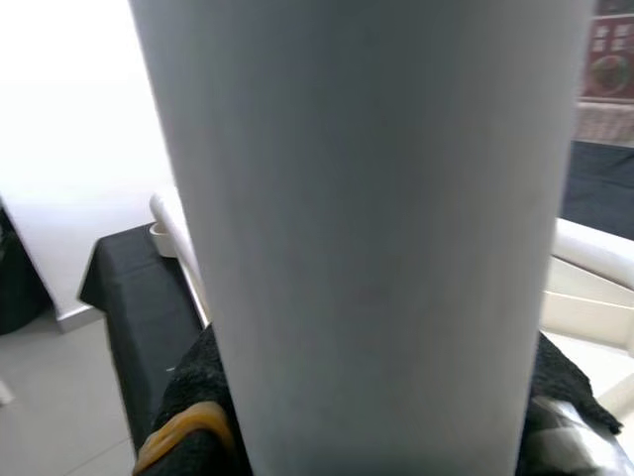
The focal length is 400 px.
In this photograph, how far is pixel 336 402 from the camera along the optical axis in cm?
6.1

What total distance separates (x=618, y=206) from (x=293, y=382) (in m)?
0.664

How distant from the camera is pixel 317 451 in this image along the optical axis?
0.211ft

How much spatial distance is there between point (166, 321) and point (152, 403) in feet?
0.354

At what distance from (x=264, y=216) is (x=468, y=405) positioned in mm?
42

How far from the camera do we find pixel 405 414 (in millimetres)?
61

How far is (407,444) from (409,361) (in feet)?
0.054

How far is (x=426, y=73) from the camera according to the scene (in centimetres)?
4.4

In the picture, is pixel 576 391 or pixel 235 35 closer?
pixel 235 35

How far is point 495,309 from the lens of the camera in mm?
55

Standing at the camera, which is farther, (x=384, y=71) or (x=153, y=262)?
(x=153, y=262)

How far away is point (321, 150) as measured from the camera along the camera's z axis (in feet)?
0.154

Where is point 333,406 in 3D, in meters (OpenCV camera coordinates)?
(0.002, 0.026, 0.061)

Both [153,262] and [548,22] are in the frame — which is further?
[153,262]

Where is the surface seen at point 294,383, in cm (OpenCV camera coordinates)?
(-0.4, 2.2, 6.1)

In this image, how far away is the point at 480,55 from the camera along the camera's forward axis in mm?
43

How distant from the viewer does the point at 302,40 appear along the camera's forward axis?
0.143 feet

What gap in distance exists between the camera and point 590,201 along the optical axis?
59.1 centimetres

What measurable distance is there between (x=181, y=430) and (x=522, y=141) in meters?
0.064

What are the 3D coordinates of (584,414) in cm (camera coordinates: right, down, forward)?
(4.3, 2.9, 6.5)

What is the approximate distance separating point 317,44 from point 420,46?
11mm

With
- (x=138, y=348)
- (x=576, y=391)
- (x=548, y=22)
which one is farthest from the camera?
(x=138, y=348)

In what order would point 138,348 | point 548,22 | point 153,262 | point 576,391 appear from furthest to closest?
point 153,262
point 138,348
point 576,391
point 548,22
